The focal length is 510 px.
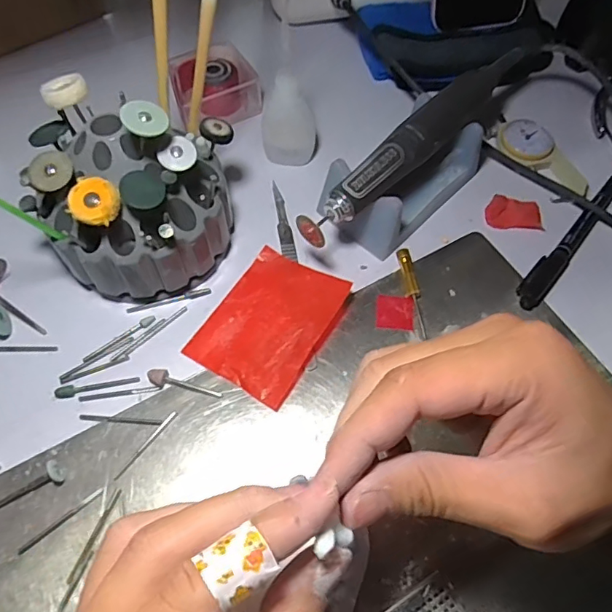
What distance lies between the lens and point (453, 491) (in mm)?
162

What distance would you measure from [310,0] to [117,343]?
32.0 centimetres

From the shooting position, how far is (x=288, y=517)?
0.467 feet

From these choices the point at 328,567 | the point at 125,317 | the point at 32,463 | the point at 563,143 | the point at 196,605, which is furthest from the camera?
the point at 563,143

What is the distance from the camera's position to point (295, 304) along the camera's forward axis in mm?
298

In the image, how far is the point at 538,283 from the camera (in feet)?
1.026

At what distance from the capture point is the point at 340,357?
289 mm

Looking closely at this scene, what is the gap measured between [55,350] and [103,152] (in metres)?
0.114

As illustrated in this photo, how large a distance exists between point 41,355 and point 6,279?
5.9cm

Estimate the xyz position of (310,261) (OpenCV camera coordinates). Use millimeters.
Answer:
(3, -28, 323)

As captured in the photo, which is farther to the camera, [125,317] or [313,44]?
[313,44]

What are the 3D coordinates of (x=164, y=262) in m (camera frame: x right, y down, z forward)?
(-0.076, -0.023, 0.275)

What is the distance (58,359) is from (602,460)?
0.874 ft

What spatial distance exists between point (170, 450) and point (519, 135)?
12.67 inches

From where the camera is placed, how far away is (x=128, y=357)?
0.946 ft

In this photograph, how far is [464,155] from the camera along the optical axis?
0.344 metres

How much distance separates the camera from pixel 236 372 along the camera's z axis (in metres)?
0.280

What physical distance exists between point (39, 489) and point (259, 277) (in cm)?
16.2

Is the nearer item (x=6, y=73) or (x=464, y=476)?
(x=464, y=476)

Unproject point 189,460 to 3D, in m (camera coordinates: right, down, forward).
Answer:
(-0.060, 0.079, 0.259)

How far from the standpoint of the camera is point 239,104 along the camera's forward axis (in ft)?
1.244

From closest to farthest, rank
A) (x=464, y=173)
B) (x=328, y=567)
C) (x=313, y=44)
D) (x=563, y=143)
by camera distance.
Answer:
1. (x=328, y=567)
2. (x=464, y=173)
3. (x=563, y=143)
4. (x=313, y=44)

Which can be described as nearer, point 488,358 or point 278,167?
point 488,358
